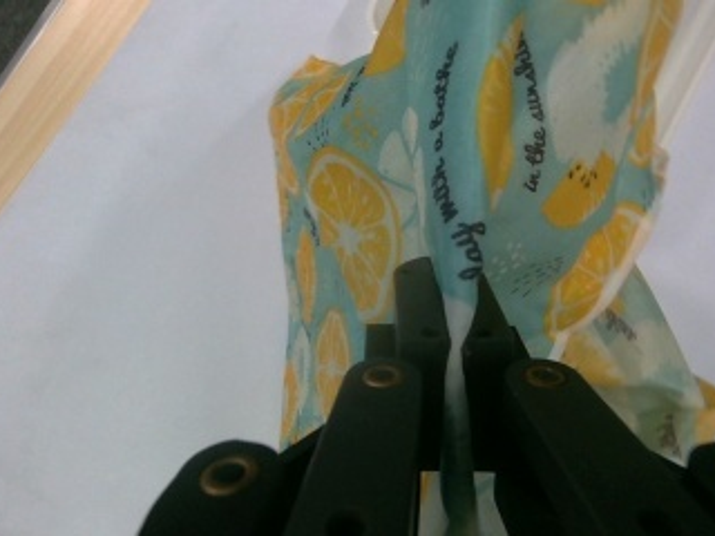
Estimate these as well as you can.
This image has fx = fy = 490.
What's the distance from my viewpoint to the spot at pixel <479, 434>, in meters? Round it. 0.08 m.
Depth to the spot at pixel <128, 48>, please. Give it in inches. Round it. 14 in.
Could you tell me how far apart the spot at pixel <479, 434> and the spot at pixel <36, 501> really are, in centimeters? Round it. 36 cm.
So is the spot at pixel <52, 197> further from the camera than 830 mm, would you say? No.
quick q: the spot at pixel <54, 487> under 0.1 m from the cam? No.
